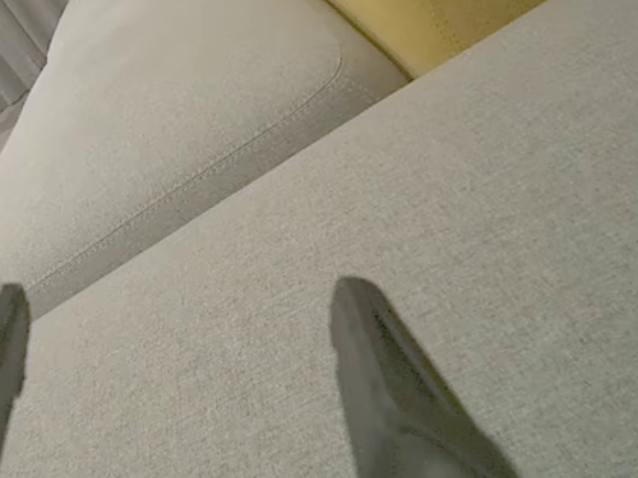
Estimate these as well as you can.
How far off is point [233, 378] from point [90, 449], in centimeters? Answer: ~8 cm
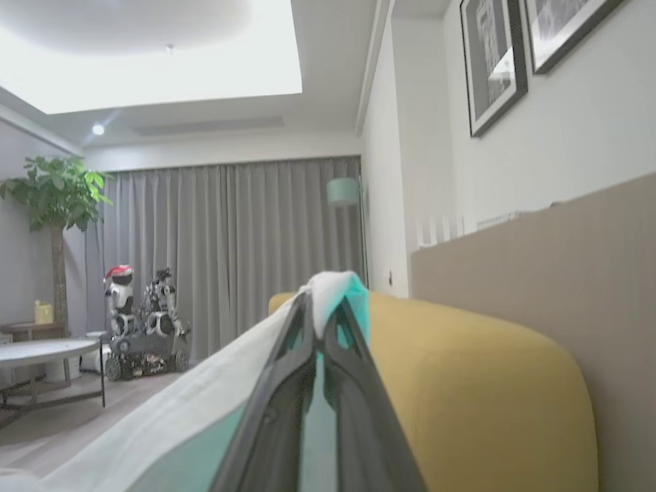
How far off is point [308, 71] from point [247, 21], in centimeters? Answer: ~71 cm
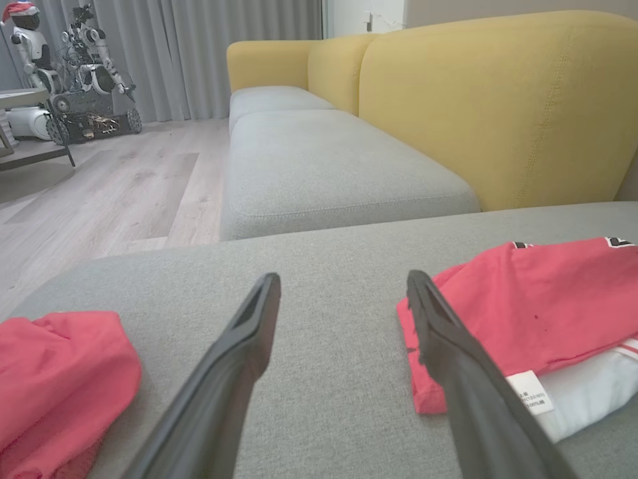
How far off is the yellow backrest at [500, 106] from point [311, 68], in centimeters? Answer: ~211 cm
